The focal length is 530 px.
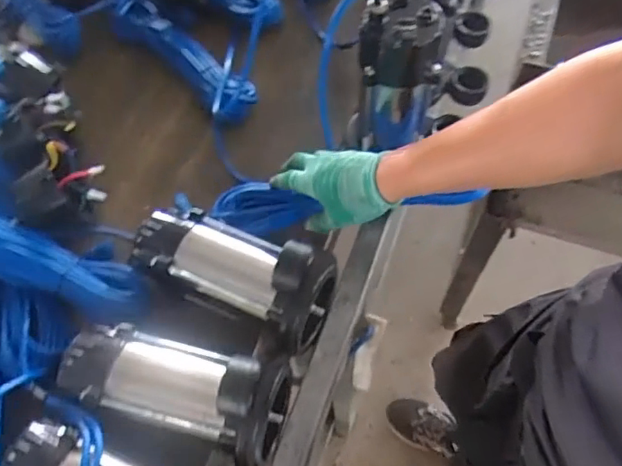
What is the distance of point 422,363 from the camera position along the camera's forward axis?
1395 millimetres

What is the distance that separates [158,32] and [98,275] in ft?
1.462

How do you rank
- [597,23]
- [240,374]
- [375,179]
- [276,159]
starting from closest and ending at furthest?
[240,374], [375,179], [276,159], [597,23]

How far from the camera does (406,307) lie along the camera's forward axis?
1.444 metres

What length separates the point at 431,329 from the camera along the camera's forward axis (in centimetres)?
143.6

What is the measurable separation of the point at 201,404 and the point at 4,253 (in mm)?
308

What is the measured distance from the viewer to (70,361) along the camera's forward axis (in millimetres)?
558

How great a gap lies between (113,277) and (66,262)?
0.189 ft

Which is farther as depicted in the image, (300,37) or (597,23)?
(597,23)

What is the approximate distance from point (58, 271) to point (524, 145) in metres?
0.530

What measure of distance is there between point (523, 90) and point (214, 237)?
0.369 metres

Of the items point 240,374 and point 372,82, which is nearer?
point 240,374

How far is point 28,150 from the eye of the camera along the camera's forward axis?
0.745m

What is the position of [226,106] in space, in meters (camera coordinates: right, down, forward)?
(-0.123, -0.185, 0.771)

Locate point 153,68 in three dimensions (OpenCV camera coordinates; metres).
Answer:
(-0.274, -0.288, 0.917)

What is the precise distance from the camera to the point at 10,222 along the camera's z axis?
0.658 meters

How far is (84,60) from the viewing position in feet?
2.944

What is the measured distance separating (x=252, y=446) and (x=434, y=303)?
1022 millimetres

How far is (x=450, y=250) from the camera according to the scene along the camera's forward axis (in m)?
1.470

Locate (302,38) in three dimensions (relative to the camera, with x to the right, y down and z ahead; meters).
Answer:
(-0.015, -0.340, 0.913)

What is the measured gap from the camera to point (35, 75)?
0.794m

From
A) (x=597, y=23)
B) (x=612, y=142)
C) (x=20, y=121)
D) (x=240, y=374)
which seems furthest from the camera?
(x=597, y=23)

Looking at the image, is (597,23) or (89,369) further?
(597,23)
